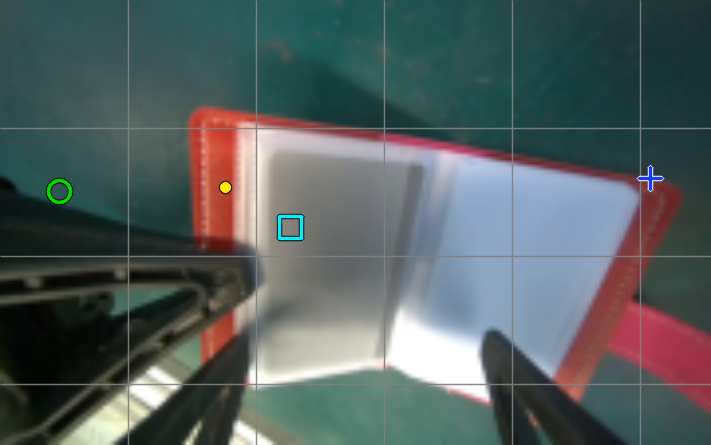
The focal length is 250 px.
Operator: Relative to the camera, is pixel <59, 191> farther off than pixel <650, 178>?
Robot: Yes.
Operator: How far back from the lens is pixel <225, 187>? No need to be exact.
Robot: About 3 inches.
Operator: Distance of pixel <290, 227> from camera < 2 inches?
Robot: No.
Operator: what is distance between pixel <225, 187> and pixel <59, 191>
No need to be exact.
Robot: About 7 inches.
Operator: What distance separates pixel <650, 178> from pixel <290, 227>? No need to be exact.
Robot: About 5 inches.
